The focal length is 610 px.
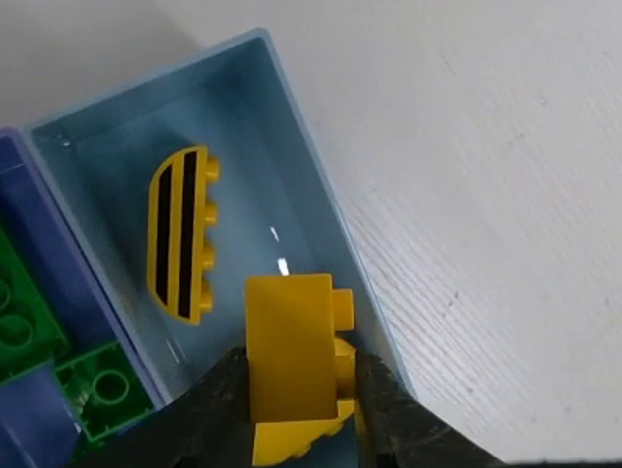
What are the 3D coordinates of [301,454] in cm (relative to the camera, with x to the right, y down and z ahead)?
(-0.4, 9.3, 25.0)

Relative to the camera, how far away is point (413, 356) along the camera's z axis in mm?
277

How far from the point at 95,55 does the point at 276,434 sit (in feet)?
0.519

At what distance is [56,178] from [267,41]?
0.071 m

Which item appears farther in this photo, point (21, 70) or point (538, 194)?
point (538, 194)

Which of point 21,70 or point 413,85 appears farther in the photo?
point 413,85

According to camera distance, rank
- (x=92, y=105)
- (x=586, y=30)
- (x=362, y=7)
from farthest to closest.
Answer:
1. (x=586, y=30)
2. (x=362, y=7)
3. (x=92, y=105)

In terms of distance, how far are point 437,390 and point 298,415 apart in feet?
0.540

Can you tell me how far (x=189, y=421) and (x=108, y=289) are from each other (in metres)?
0.090

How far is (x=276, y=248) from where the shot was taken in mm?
255

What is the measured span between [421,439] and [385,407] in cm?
1.5

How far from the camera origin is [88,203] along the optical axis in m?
0.211

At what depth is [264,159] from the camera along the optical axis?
248mm

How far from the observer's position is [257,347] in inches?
5.32

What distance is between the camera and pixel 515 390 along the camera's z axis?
0.290 m

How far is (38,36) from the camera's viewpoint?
0.764 ft

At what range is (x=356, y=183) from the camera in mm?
264

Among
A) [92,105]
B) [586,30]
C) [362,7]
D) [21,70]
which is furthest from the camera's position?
[586,30]

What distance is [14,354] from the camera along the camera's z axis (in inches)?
9.01

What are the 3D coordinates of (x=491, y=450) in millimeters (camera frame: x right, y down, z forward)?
(90, 107, 290)

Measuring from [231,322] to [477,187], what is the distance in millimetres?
125

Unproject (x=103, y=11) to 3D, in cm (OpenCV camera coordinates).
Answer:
(-7.7, -8.2, 23.7)

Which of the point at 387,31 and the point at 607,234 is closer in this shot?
the point at 387,31
